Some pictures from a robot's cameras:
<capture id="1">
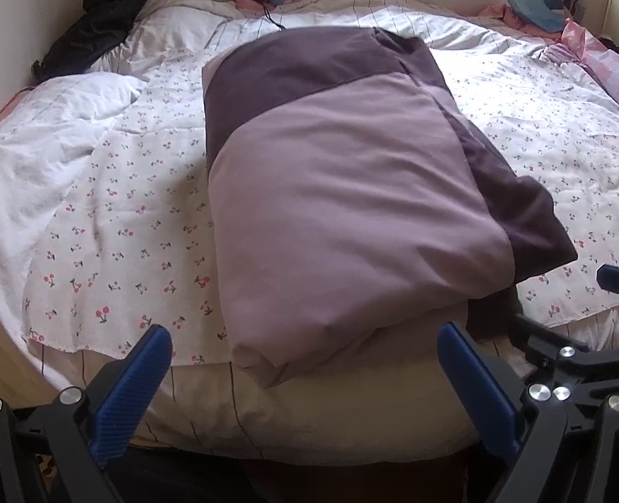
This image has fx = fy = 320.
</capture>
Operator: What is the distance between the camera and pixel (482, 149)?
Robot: 214 mm
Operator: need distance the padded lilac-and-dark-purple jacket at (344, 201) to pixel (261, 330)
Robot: 90 mm
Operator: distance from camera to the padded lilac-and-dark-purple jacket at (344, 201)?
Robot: 191 mm
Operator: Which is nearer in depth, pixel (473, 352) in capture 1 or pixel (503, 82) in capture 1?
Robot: pixel (473, 352) in capture 1
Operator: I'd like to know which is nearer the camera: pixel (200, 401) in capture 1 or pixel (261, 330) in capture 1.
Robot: pixel (261, 330) in capture 1
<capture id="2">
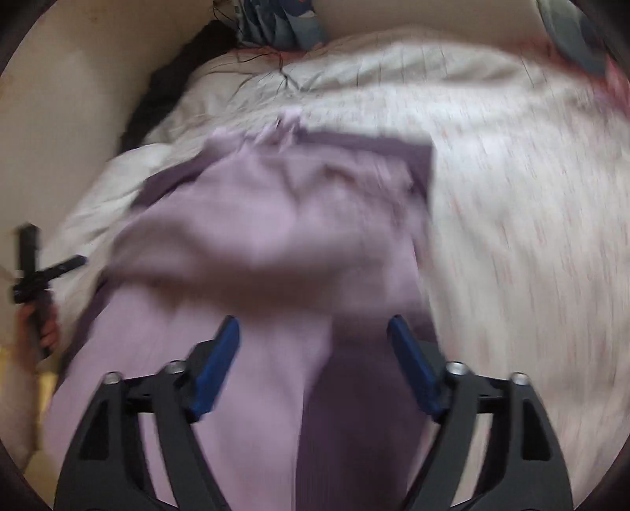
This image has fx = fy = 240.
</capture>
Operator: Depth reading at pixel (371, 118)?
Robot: 321 mm
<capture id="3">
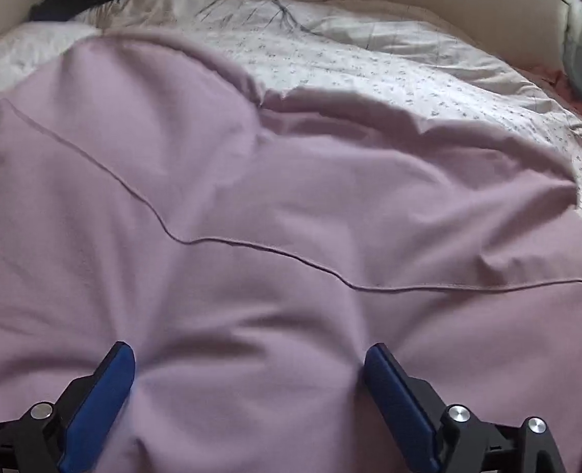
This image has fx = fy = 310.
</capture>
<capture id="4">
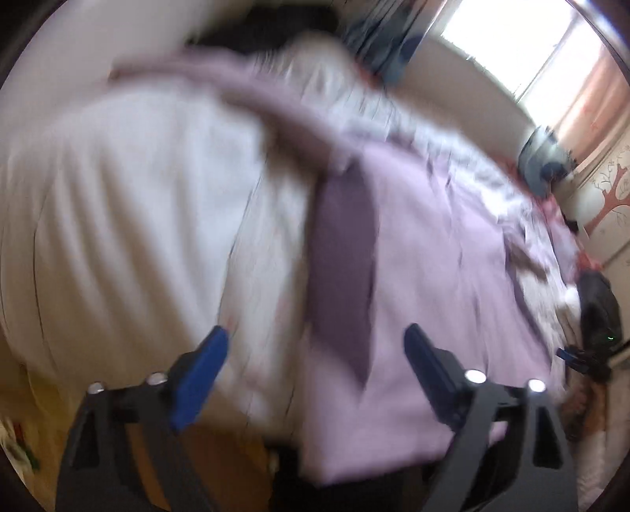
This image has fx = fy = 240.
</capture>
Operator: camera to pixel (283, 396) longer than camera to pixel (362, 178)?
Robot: no
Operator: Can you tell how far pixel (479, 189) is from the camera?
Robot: 716 mm
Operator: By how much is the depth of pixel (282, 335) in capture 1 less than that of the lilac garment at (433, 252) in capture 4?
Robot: 189 mm
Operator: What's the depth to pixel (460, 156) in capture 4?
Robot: 764 mm
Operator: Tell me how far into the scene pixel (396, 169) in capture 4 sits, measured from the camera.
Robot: 460 mm
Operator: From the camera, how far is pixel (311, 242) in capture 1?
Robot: 183 mm
